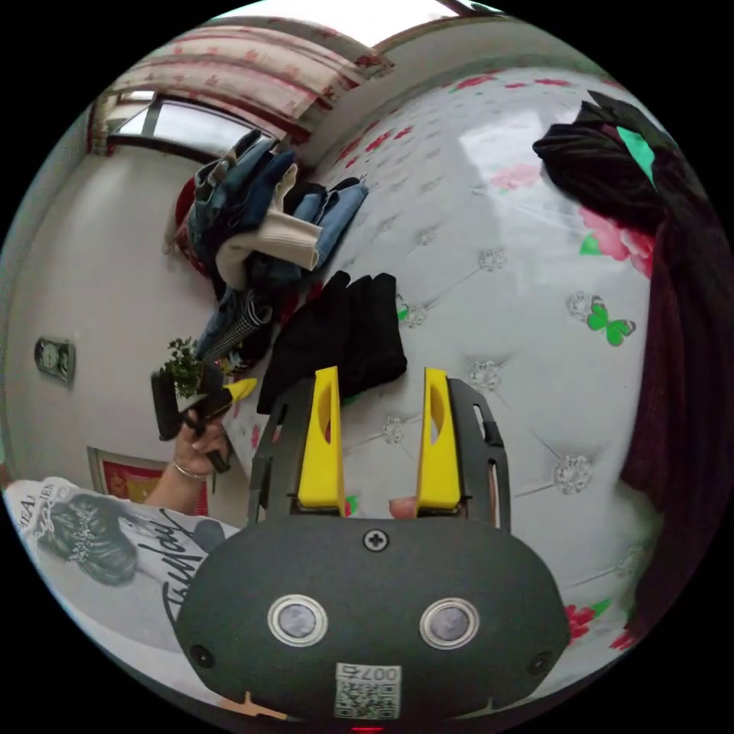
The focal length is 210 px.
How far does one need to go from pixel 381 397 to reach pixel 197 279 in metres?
2.069

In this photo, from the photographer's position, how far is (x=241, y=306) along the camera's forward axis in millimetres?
652

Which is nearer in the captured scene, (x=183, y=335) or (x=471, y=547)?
(x=471, y=547)

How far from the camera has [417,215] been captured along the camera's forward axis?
0.343 meters

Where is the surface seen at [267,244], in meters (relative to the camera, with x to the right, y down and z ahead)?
(-0.231, -0.304, 0.414)

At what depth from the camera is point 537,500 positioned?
0.458 feet

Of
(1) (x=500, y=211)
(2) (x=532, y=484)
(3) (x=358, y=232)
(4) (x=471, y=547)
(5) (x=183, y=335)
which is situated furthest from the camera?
(5) (x=183, y=335)

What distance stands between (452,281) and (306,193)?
0.499m

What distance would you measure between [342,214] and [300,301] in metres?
0.294

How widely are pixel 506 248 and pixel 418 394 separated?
0.224 meters

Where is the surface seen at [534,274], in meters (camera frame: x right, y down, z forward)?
(0.193, -0.115, 0.184)

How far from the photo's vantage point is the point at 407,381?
28.0 centimetres

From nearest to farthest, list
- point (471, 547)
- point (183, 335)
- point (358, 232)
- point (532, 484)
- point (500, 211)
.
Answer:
point (471, 547) → point (532, 484) → point (500, 211) → point (358, 232) → point (183, 335)

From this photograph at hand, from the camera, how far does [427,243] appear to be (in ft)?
1.019

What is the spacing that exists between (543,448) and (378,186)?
2.351 ft

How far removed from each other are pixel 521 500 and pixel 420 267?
1.110 feet

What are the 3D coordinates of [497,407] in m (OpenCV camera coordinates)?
(0.134, 0.034, 0.193)

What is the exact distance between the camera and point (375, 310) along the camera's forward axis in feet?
1.032

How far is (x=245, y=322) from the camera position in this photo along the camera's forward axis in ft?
2.207

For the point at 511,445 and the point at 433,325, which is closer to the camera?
the point at 511,445

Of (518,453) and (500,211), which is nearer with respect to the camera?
(518,453)

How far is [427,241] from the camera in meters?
0.311

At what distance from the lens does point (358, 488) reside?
0.292m
